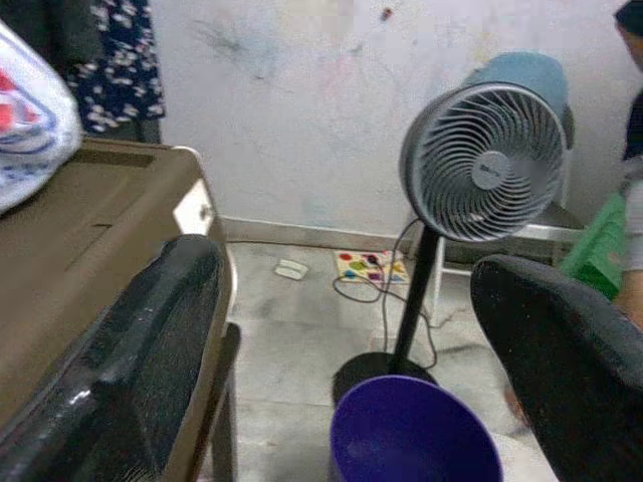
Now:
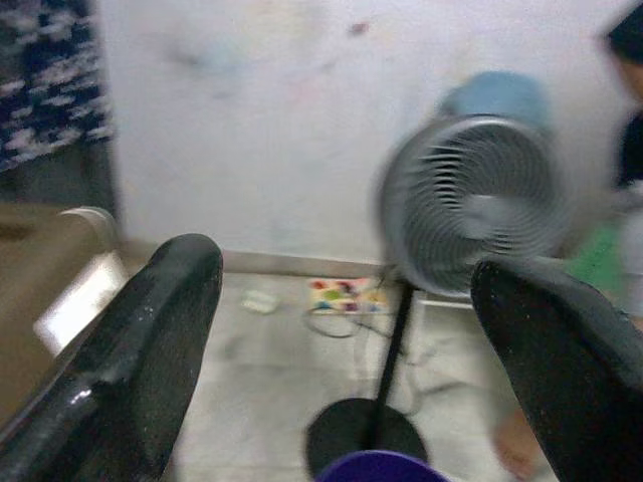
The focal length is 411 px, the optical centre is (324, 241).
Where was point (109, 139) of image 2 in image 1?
[159, 117]
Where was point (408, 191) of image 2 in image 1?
[427, 147]
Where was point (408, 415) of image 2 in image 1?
[427, 369]
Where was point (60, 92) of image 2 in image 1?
[124, 74]
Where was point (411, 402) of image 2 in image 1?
[430, 358]
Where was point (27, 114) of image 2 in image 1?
[100, 92]
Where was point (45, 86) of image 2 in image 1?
[113, 68]
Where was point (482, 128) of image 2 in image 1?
[497, 92]
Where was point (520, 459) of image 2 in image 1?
hidden
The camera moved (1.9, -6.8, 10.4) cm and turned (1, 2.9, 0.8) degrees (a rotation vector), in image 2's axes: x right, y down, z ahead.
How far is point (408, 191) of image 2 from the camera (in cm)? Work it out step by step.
Match in image 1: (427, 147)
Lens distortion: small
With the camera's turn undone = (427, 147) rotated by (-1, -2.9, -0.8) degrees = (404, 154)
Parallax in y = 154 − 191 = -37 px
Pixels from centre = 154 − 241 = -87 px
Depth = (focal length × move down − pixels from centre × move ahead) / parallax = (411 × (-6.8) − (-87) × 10.4) / (-37) = (-2794.8 − (-904.8)) / (-37) = -1890 / (-37) = 51.1 cm
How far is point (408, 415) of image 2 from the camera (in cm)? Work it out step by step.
Match in image 1: (427, 369)
Lens distortion: small
With the camera's turn undone = (427, 369) rotated by (-1, -2.9, -0.8) degrees = (407, 374)
Parallax in y = 374 − 415 = -41 px
Pixels from centre = 374 − 241 = 133 px
Depth = (focal length × move down − pixels from centre × move ahead) / parallax = (411 × (-6.8) − 133 × 10.4) / (-41) = (-2794.8 − 1383.2) / (-41) = -4178 / (-41) = 101.9 cm
